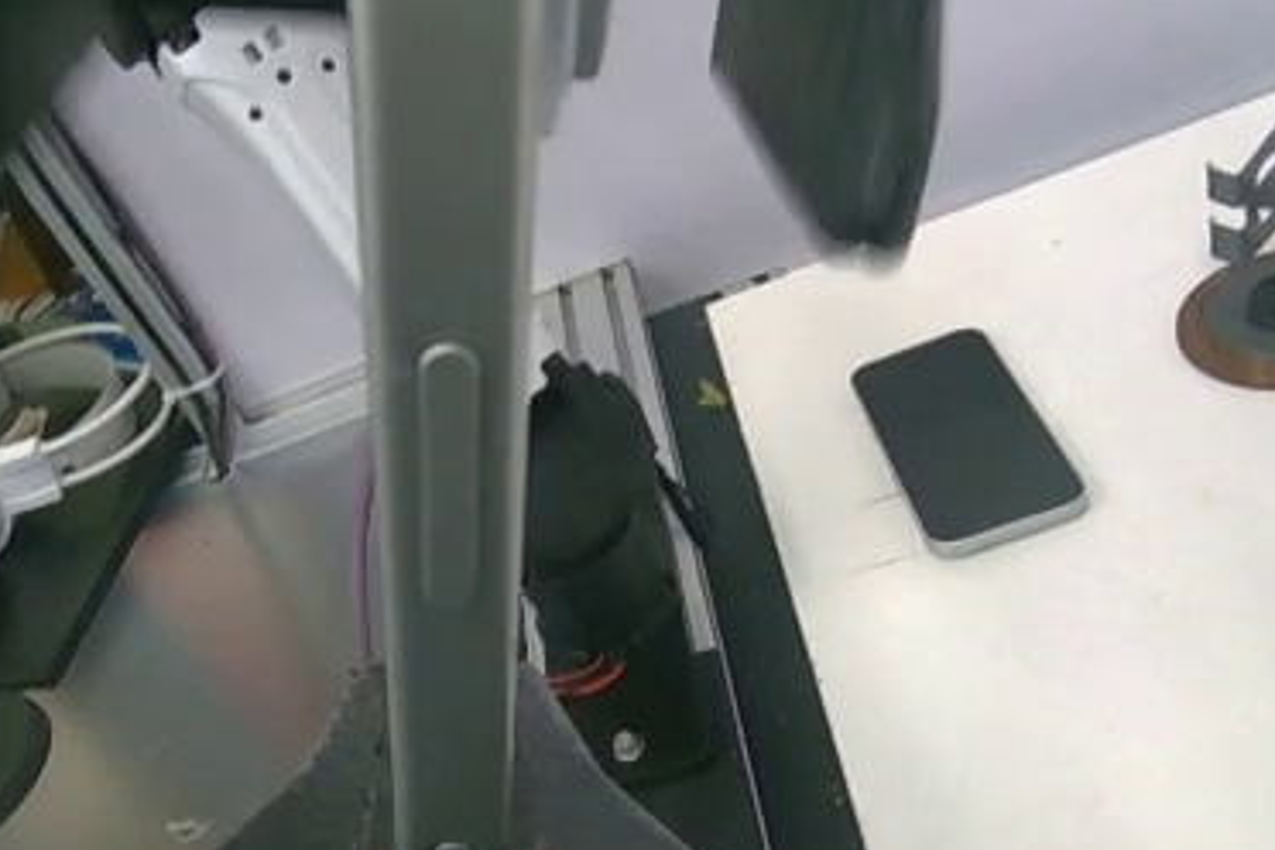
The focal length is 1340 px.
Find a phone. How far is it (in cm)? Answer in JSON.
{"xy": [985, 471], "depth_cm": 60.9}
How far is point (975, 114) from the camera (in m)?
0.798
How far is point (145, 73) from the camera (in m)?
0.781
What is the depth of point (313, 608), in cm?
75.4
